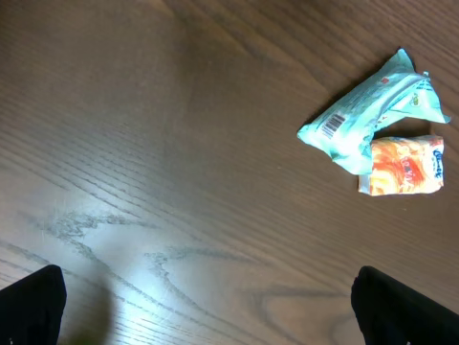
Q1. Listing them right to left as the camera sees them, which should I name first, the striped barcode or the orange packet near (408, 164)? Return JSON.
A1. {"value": "the orange packet"}

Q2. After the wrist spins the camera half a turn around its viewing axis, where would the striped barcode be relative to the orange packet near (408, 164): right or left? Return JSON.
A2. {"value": "right"}

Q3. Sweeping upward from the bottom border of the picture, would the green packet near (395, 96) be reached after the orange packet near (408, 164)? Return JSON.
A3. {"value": "yes"}

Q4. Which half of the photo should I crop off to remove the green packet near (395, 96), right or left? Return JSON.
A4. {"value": "right"}

